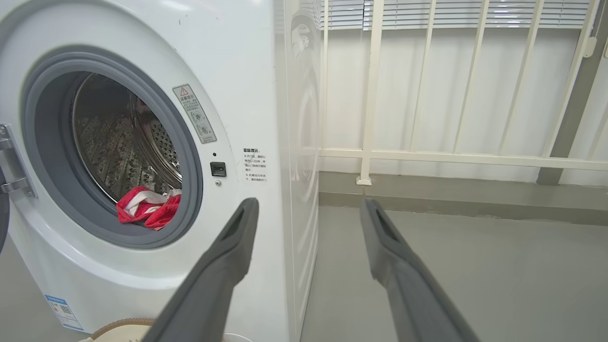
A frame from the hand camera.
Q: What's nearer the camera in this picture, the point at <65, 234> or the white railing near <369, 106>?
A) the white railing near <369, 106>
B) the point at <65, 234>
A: B)
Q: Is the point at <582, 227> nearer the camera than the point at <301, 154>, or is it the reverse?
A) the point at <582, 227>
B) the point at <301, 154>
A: B)
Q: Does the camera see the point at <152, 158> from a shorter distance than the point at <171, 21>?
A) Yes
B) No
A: B)
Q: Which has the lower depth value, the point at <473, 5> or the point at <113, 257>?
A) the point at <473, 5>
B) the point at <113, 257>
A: B)
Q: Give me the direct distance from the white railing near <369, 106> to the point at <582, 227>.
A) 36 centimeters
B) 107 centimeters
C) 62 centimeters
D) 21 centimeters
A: B)
